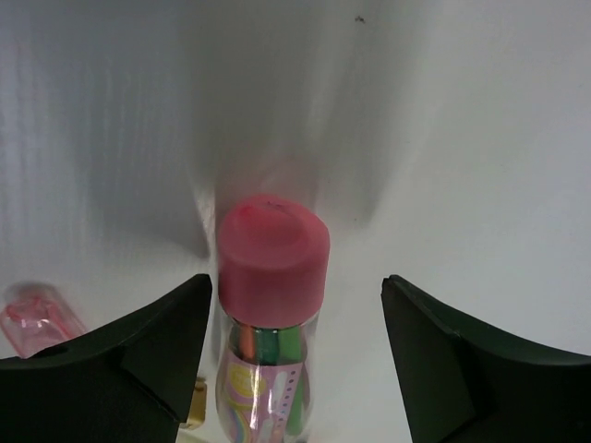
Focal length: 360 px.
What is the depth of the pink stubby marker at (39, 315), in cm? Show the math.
Actual span ≈ 2.6 cm
Edge pixels: (7, 337), (63, 300)
Span in the image = √((63 - 7)² + (337 - 300)²) = 67 px
Depth = focal length × actual span / span in the image = 360 × 2.6 / 67 = 14.0 cm
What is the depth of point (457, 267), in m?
0.204
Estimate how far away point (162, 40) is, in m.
0.108
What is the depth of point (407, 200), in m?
0.168
